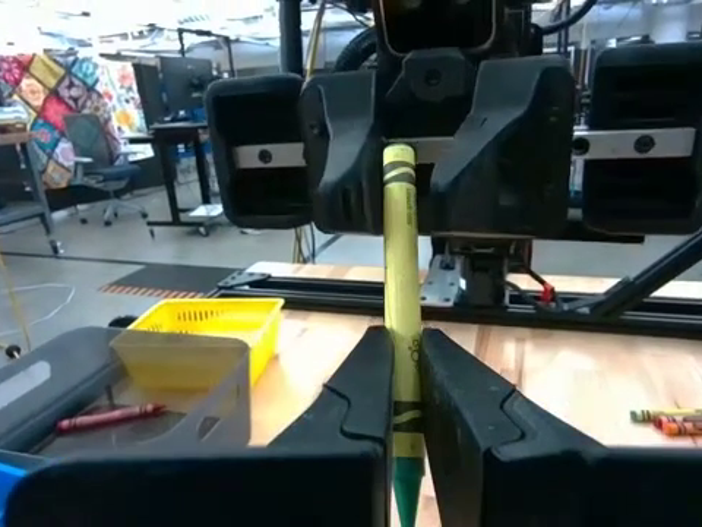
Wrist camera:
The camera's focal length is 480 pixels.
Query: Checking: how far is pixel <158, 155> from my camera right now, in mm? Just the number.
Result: 4091
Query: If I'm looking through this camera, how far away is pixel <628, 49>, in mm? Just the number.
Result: 144
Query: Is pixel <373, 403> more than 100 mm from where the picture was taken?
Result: no
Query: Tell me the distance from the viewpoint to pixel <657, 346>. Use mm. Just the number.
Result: 494
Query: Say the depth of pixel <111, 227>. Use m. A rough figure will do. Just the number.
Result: 4.62
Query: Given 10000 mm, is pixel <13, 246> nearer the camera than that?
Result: yes
